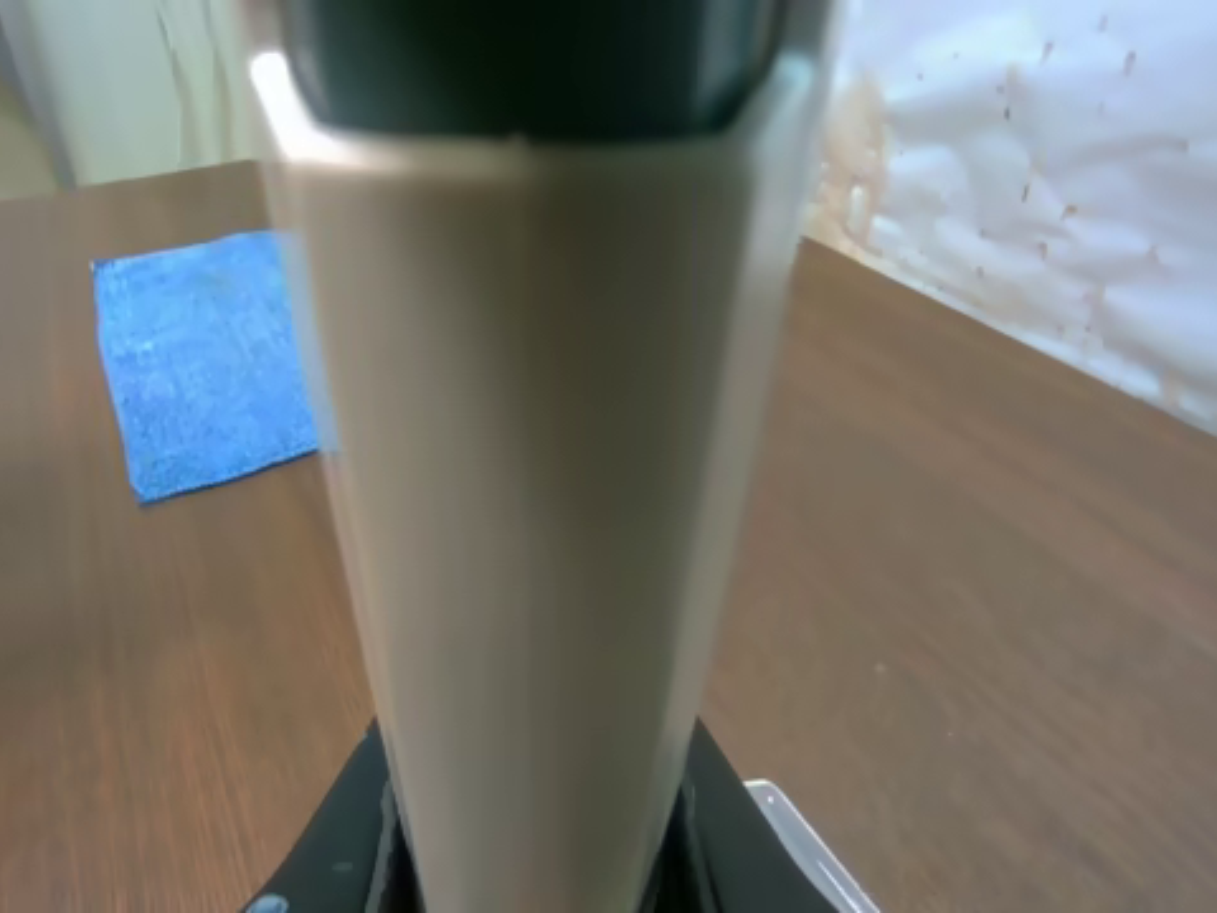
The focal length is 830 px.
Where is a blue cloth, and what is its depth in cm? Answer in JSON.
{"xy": [193, 325], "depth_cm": 52.6}
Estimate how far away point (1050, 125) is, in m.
0.454
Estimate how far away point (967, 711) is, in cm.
29.3
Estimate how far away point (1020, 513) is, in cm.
37.5
